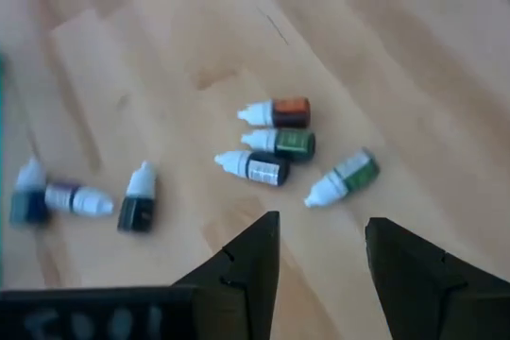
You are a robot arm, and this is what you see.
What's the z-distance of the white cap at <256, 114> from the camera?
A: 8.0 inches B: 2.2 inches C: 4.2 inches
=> A
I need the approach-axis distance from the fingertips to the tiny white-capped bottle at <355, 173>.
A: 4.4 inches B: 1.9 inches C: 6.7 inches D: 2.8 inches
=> D
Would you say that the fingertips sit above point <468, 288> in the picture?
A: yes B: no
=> A
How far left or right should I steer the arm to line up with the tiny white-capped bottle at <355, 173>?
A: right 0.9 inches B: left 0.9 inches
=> A
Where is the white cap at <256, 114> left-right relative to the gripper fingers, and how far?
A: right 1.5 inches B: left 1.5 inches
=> B
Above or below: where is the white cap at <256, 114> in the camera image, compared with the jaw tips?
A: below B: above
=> B
